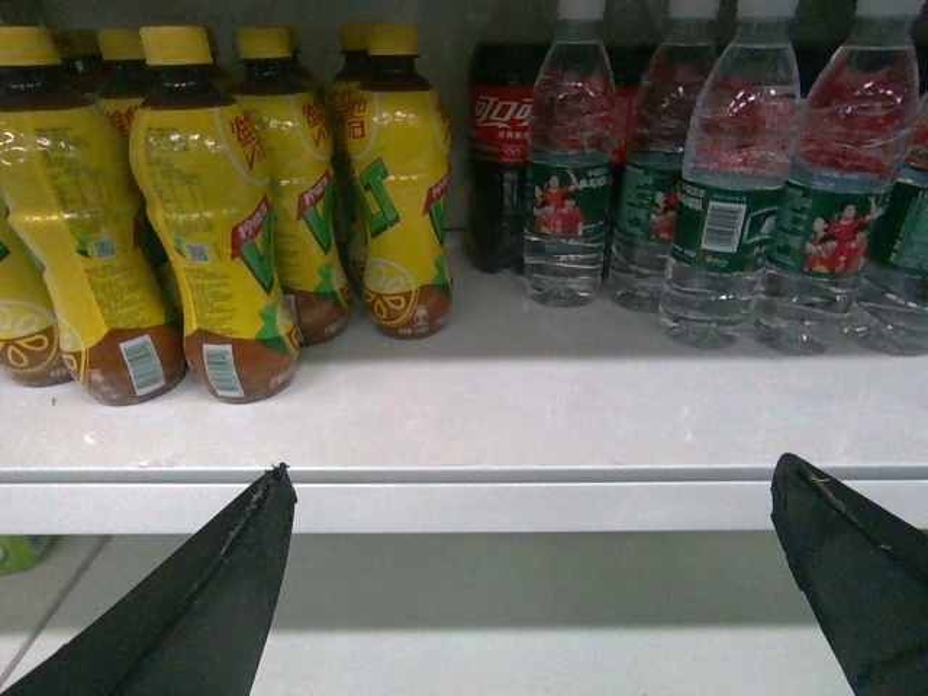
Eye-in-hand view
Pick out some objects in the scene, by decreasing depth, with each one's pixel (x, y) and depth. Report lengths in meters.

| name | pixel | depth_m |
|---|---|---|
| green plastic object | [18, 553] | 0.535 |
| dark cola bottle | [503, 67] | 0.441 |
| clear plastic water bottle | [570, 121] | 0.403 |
| clear plastic water bottle | [889, 313] | 0.394 |
| clear plastic water bottle | [672, 83] | 0.385 |
| yellow iced tea bottle | [353, 36] | 0.372 |
| yellow iced tea bottle | [306, 77] | 0.362 |
| yellow iced tea bottle | [399, 148] | 0.352 |
| yellow iced tea bottle | [29, 337] | 0.352 |
| clear plastic water bottle | [740, 142] | 0.346 |
| yellow iced tea bottle | [295, 126] | 0.344 |
| yellow iced tea bottle | [92, 68] | 0.339 |
| yellow iced tea bottle | [129, 80] | 0.333 |
| clear plastic water bottle | [859, 113] | 0.328 |
| yellow iced tea bottle | [67, 189] | 0.287 |
| yellow iced tea bottle | [216, 73] | 0.285 |
| yellow iced tea bottle | [199, 163] | 0.279 |

